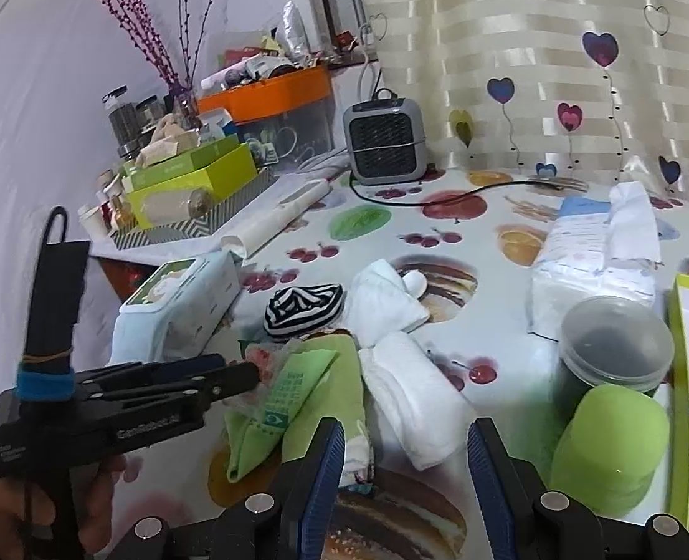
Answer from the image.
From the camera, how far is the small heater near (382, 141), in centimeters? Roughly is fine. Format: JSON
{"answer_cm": 55}
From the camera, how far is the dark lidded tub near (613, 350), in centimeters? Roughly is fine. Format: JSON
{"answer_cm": 16}
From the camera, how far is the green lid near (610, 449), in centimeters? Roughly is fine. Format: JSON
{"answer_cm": 12}
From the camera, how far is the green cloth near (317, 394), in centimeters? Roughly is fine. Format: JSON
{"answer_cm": 23}
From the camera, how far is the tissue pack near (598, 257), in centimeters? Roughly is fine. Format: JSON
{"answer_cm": 21}
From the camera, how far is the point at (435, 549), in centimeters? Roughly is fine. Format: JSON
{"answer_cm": 16}
